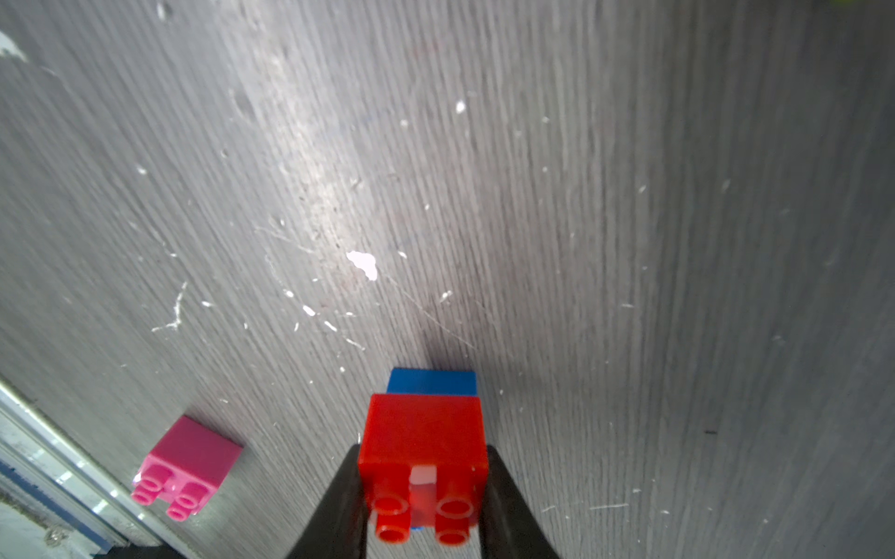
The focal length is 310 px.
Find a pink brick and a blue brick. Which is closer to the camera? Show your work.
Pink brick: at (188, 464), depth ≈ 13.6 cm
Blue brick: at (411, 381), depth ≈ 11.1 cm
Compare the depths: 11.1 < 13.6
Answer: blue brick
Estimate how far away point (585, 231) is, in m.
0.086
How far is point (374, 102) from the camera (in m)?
0.077
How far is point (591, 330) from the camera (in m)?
0.100
